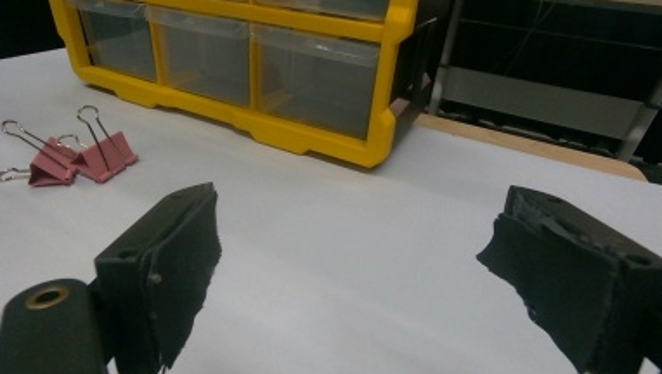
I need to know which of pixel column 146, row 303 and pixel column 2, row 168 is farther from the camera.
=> pixel column 2, row 168
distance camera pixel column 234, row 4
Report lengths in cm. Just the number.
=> 31.3
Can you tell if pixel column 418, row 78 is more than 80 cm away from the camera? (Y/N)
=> N
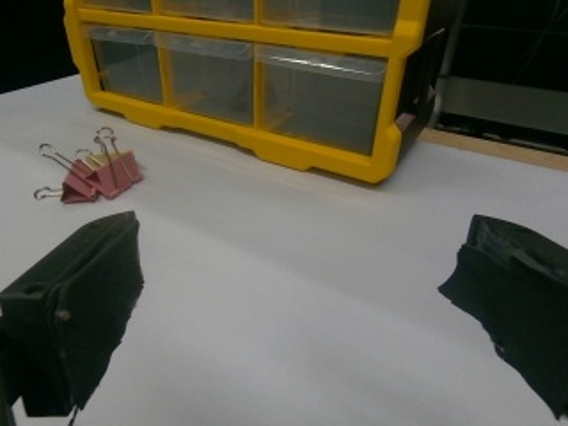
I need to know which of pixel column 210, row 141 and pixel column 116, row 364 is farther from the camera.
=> pixel column 210, row 141
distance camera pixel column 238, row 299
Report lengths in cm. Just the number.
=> 22.8
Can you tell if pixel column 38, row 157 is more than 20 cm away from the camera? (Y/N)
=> Y
